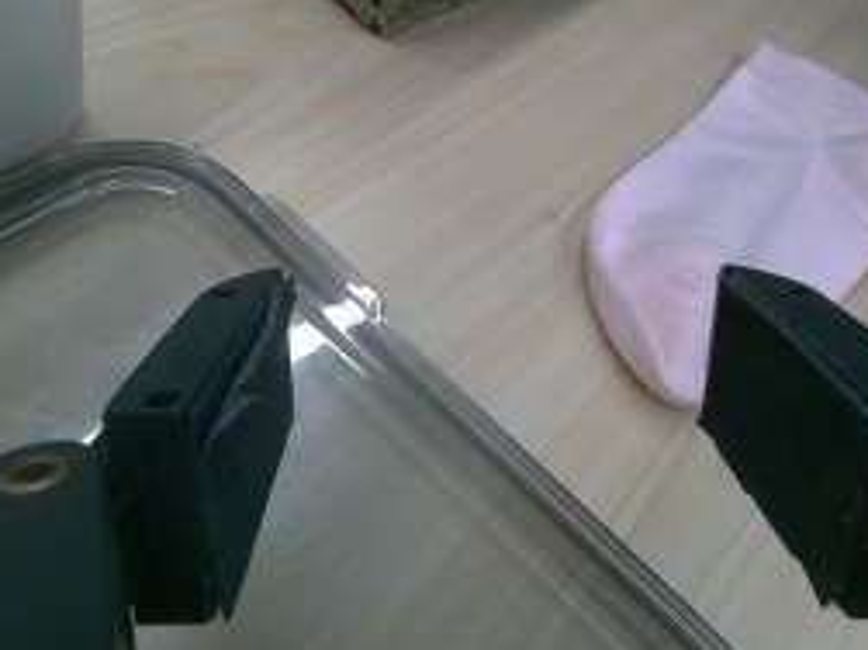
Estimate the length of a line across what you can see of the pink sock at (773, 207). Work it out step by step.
Actual size: about 7.8 cm
Opposite edges: (702, 112), (840, 298)
Size in pixels = sqrt((840 - 702)^2 + (298 - 112)^2) = 232 px
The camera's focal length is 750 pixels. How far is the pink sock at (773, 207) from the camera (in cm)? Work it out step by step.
Depth = focal length * actual size / size in pixels = 750 * 7.8 / 232 = 25.2 cm
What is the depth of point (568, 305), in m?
0.200
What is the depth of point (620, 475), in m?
0.176
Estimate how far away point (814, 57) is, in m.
0.309
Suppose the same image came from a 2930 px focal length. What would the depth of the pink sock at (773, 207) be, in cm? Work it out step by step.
Depth = focal length * actual size / size in pixels = 2930 * 7.8 / 232 = 98.5 cm
